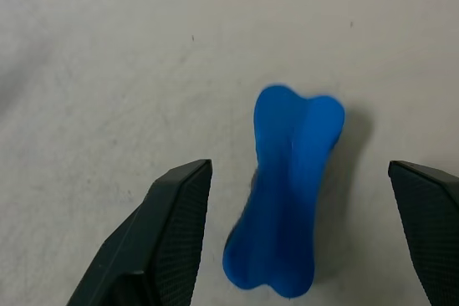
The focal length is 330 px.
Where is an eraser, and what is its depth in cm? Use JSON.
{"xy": [286, 195], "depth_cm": 11.0}
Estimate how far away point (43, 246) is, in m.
0.125
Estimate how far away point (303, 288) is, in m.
0.095
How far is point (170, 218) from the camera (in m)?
0.067
